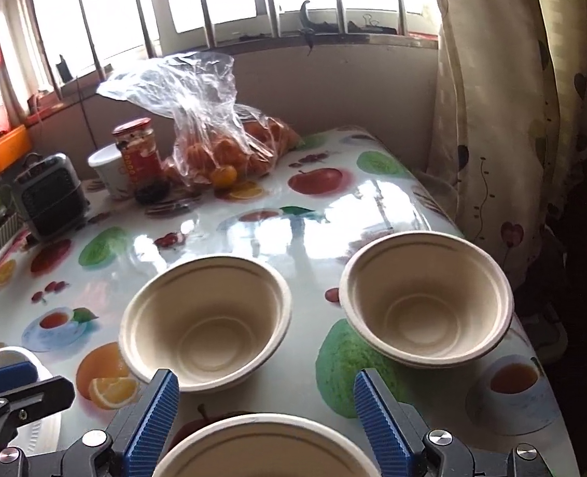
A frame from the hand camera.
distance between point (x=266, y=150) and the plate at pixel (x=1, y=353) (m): 0.465
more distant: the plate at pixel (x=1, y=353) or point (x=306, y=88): point (x=306, y=88)
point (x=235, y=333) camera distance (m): 0.254
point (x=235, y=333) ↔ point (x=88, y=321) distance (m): 0.174
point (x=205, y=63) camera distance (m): 0.490
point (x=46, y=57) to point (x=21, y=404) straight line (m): 0.859
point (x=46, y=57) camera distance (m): 0.532
